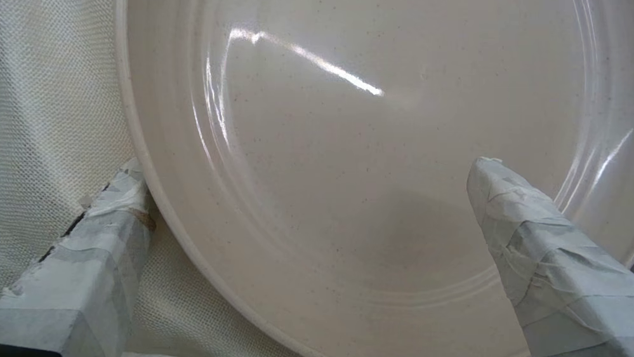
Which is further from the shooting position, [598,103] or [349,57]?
[598,103]

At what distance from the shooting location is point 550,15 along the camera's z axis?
0.601 feet

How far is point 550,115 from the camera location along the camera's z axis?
185 mm

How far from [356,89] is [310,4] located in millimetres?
33

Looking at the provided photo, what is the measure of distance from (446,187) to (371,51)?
0.192 feet

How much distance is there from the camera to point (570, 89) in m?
0.186

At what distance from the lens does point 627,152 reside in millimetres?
180

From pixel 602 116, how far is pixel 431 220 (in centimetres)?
9.4

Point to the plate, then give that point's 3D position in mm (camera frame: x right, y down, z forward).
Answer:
(386, 150), at (26, -10, 157)

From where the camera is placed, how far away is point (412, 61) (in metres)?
0.163

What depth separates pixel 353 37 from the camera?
0.152 metres

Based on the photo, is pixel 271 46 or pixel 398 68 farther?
pixel 398 68

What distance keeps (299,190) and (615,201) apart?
13.5 centimetres

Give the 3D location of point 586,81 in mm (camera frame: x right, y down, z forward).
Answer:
(115, -41, 187)

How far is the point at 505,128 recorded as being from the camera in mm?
179

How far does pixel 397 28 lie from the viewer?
160mm

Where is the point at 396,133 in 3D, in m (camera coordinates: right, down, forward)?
(0.030, -0.017, 0.160)
